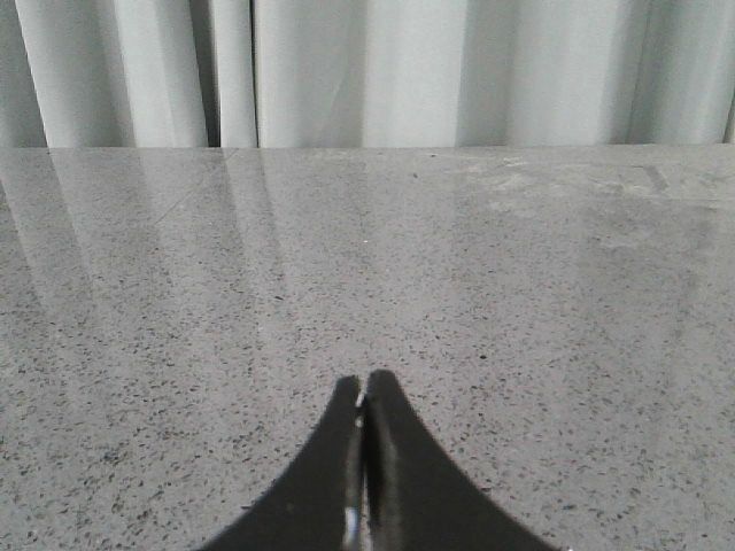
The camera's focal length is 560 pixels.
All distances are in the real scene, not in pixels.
Say how far the spot at <115, 373> is from the spot at <448, 369>. 15.9 cm
Of the two, the spot at <482, 398> and the spot at <94, 157>, which one is farther back? the spot at <94, 157>
Checking: how far is the spot at <141, 369> from my camera right now? 27.4 cm
Depth of the spot at <448, 369> from the viewer? 26.9 cm
closer to camera: the spot at <244, 234> or the spot at <115, 373>? the spot at <115, 373>
